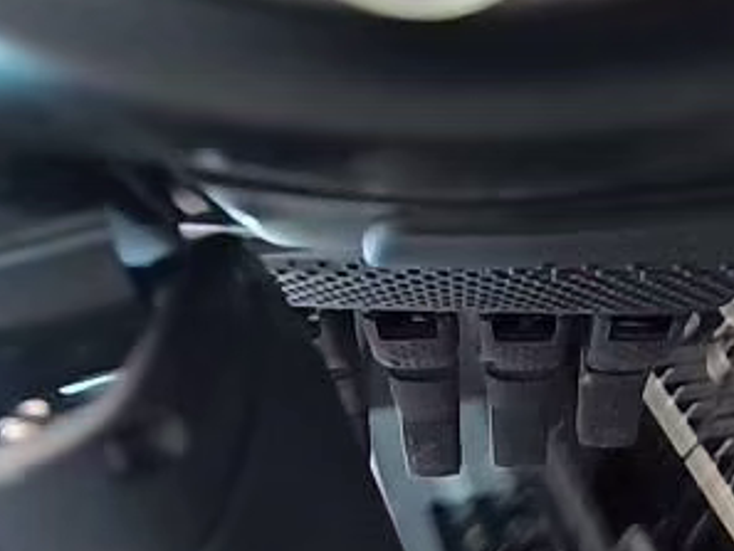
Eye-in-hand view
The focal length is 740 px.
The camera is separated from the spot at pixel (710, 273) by 0.078 m.
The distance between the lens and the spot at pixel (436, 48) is 0.051 m.
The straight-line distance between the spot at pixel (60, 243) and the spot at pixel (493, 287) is 0.051 m.
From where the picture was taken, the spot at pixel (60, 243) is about 0.058 m away.
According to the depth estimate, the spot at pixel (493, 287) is 0.093 m from the camera.
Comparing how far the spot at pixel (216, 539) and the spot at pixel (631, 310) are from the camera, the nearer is the spot at pixel (216, 539).
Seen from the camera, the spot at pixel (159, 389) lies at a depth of 0.058 m.
